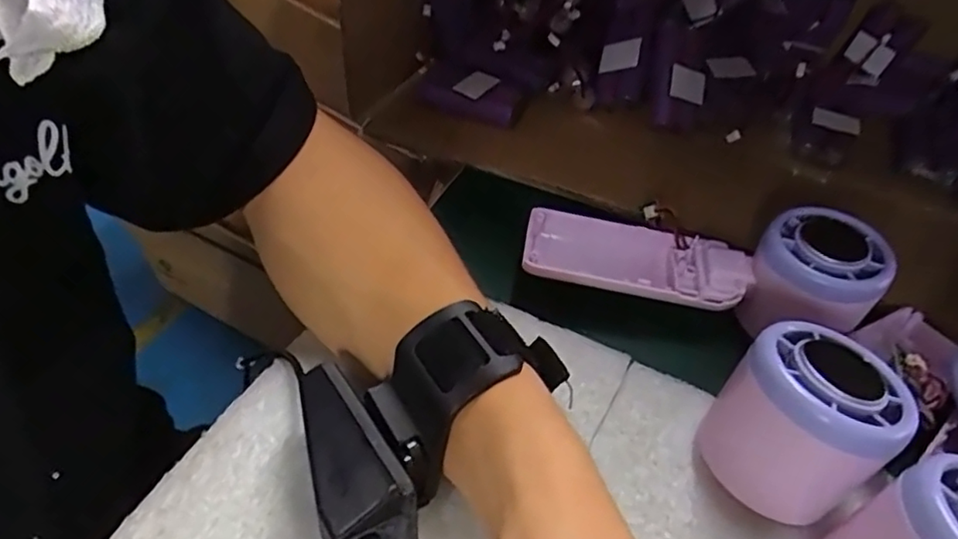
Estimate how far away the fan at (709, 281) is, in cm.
30.2
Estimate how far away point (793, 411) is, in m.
0.203
